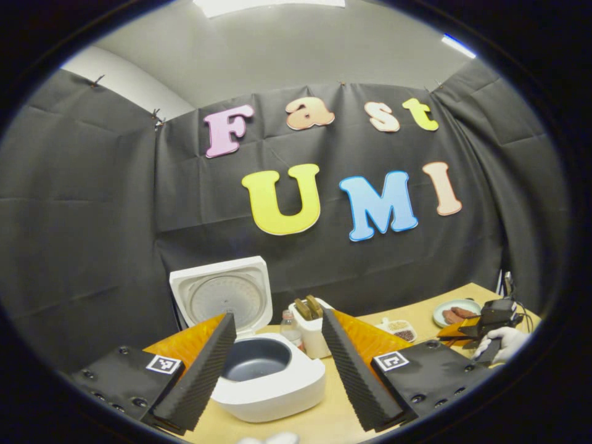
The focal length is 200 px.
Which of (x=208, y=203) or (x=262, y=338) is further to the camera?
(x=208, y=203)

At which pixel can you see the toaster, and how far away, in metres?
(309, 326), 0.511 metres

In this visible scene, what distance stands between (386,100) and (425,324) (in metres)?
1.349

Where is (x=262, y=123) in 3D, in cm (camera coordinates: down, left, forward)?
(-59.7, 16.5, 91.7)

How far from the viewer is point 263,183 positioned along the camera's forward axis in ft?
2.869

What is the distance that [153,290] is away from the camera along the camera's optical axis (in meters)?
0.691

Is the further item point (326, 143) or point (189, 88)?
point (189, 88)

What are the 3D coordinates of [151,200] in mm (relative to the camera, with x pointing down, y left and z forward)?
(-139, 760, 832)

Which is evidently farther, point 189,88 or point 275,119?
point 189,88

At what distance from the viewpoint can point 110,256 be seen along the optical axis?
523 millimetres

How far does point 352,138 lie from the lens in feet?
2.945

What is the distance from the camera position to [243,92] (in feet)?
6.338

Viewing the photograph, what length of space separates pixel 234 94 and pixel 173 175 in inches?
74.93

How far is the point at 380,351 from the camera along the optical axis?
2.97 inches

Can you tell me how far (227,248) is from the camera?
0.852 meters

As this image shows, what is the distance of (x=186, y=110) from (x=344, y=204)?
2.308 m

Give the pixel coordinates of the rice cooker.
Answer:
[266, 382]

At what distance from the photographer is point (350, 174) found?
887 mm

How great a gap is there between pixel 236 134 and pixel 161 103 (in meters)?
1.419
